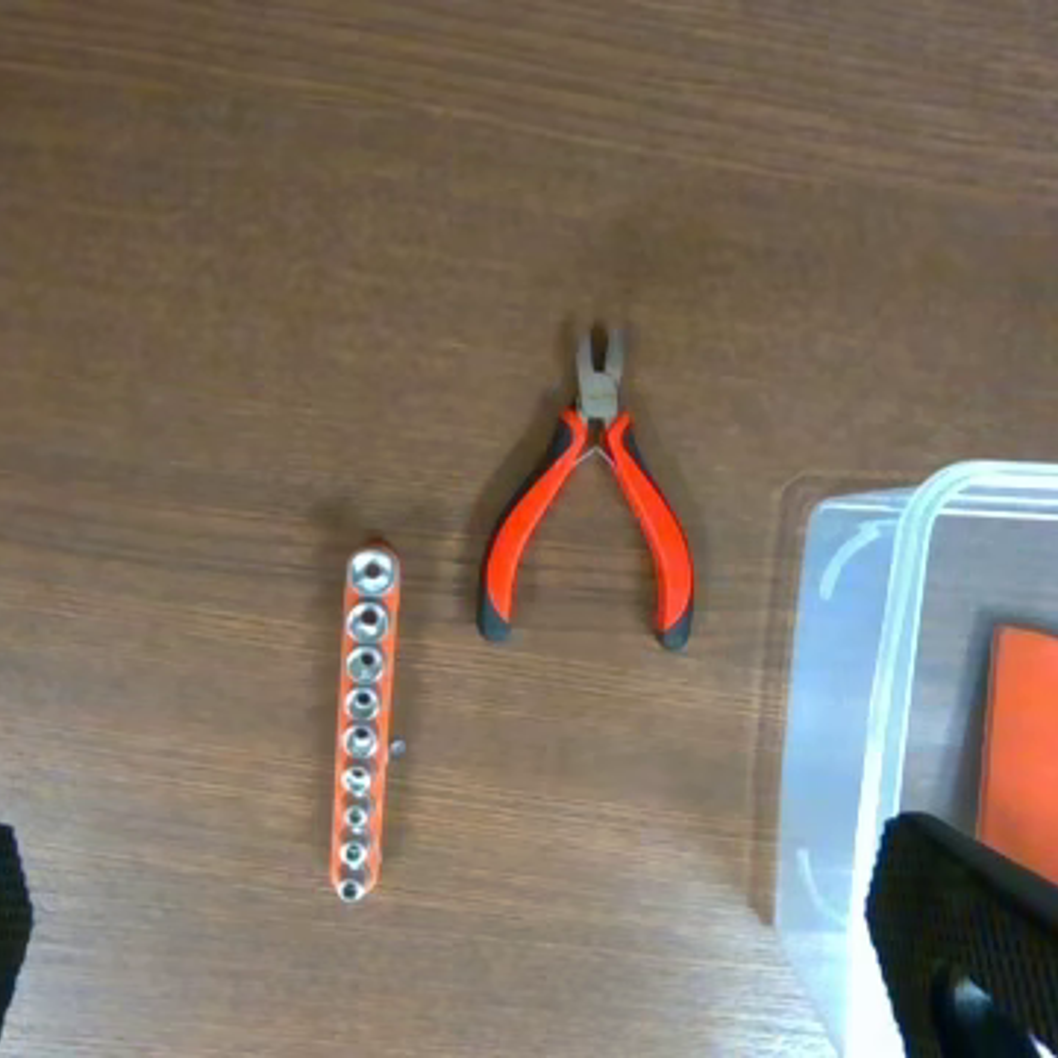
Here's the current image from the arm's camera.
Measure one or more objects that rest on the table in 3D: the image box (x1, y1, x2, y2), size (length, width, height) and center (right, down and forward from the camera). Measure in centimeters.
orange socket holder strip: [329, 544, 400, 902], [12.1, 1.9, 2.0], [-5.6, 6.6, 32.3] cm

